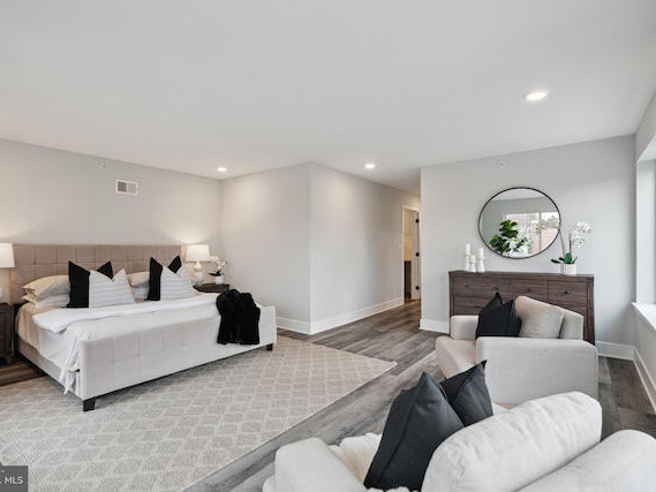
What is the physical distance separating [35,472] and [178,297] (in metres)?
2.32

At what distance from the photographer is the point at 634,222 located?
3.94 m

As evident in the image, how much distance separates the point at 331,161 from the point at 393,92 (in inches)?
86.7

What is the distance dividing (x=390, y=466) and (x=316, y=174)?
171 inches

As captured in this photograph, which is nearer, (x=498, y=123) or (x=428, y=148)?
(x=498, y=123)

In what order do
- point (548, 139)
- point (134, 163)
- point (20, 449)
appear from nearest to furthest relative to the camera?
point (20, 449), point (548, 139), point (134, 163)

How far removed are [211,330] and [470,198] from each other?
3748 millimetres

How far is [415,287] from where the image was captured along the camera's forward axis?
8.19 meters

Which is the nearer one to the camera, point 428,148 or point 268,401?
point 268,401

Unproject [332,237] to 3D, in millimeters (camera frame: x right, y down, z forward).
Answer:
(63, -121, 5321)

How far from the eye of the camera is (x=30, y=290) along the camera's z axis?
380 cm

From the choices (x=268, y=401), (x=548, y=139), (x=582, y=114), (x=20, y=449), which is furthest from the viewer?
(x=548, y=139)

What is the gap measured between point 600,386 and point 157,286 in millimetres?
4597

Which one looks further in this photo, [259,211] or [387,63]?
[259,211]

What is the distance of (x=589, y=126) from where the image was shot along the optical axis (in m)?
3.66

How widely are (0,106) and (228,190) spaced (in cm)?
327

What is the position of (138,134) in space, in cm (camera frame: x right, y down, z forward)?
(-204, -120, 374)

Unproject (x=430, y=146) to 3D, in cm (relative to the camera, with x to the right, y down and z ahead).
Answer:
(123, -119, 430)

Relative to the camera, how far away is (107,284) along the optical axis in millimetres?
3631

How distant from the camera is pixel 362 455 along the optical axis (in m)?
1.38

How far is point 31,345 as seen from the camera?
10.9 ft

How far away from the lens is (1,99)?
112 inches

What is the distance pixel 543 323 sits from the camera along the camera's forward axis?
2560 mm
